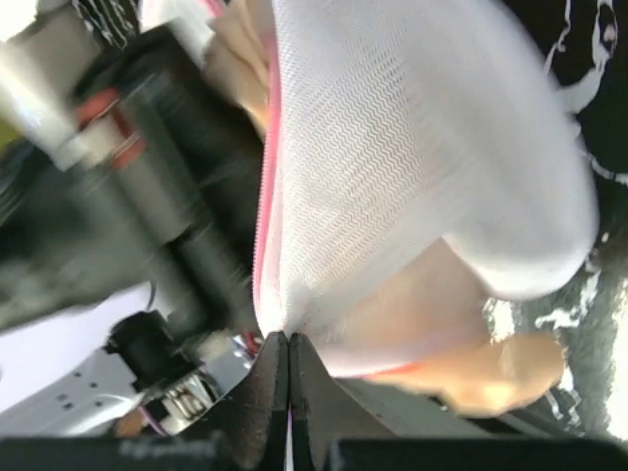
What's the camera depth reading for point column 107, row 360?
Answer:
19.6 in
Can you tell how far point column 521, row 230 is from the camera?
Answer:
6.2 in
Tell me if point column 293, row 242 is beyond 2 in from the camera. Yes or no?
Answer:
yes
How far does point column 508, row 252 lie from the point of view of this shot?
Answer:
6.2 in
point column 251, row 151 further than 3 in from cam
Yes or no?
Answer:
yes
